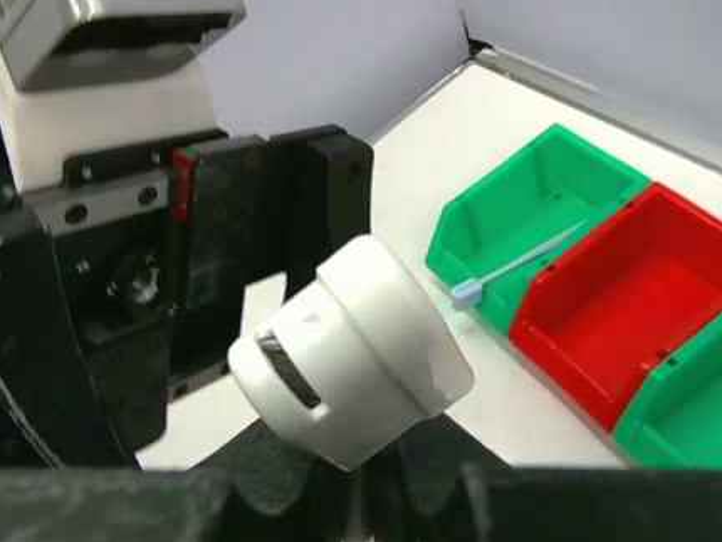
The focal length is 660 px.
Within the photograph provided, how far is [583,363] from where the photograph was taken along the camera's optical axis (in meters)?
0.559

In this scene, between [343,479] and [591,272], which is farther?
[591,272]

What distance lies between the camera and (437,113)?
0.832 metres

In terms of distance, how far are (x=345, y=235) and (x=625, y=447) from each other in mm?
370

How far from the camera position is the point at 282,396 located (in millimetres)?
84

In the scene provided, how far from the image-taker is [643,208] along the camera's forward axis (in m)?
0.551

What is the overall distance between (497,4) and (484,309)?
0.434m

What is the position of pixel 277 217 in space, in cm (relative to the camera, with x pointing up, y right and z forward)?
(1.7, -2.6, 20.9)

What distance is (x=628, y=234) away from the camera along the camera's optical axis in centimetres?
56.0

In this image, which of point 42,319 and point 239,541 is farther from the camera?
point 42,319

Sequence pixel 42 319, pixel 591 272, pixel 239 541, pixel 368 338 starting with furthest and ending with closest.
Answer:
pixel 591 272, pixel 42 319, pixel 368 338, pixel 239 541

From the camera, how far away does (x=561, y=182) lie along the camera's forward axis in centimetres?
66.3

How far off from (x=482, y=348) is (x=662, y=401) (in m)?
0.170

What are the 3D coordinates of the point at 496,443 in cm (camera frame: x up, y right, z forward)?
(-14.4, 11.3, 54.7)

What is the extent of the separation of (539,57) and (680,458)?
54.5cm

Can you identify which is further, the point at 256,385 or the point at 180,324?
the point at 180,324

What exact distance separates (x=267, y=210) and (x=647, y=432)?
0.376 m

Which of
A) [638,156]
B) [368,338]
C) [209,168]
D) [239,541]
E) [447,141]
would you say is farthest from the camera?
[447,141]

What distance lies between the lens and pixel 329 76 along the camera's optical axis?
82.2 centimetres

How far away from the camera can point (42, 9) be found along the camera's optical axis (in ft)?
0.442

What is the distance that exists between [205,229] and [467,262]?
1.628ft

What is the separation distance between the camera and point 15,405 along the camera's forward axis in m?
0.145

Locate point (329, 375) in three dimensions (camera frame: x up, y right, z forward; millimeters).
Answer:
(-13, -4, 82)
